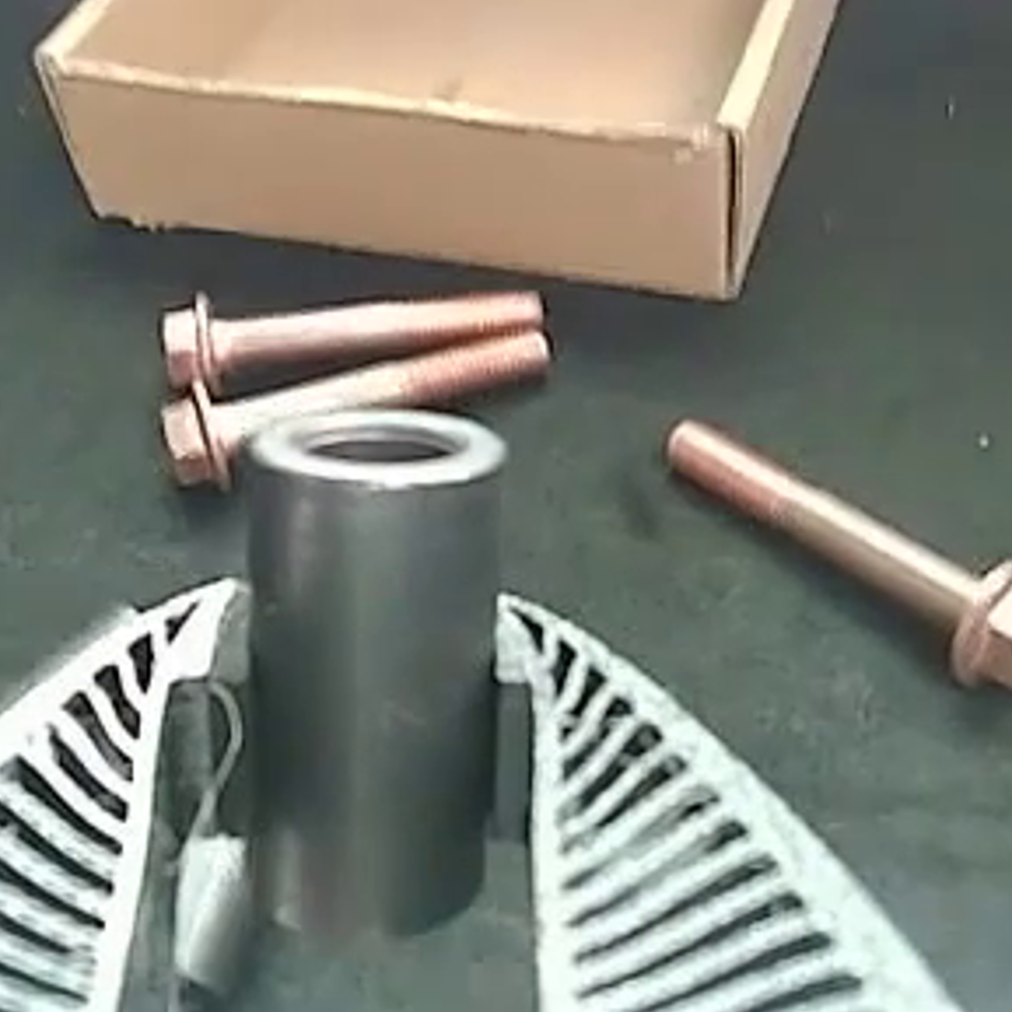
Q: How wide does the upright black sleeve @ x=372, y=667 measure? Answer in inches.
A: 0.7 inches
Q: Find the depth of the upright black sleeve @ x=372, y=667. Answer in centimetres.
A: 11.9 centimetres
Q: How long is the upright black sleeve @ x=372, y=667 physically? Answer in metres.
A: 0.041 metres
